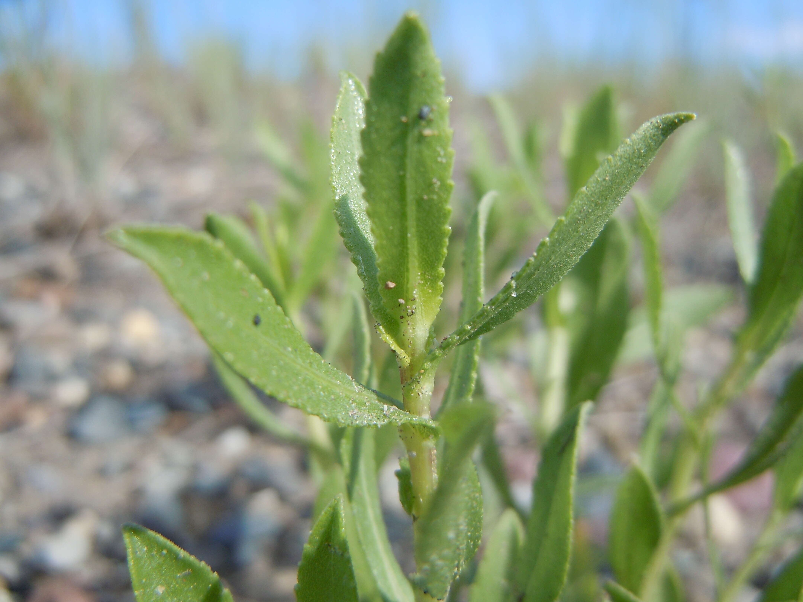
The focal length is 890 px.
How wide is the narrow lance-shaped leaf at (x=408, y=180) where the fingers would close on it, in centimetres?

Maybe 0.7 centimetres.

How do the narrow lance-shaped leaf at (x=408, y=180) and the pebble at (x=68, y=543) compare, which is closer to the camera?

It's the narrow lance-shaped leaf.

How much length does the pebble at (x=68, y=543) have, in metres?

Roughly 0.013 metres.

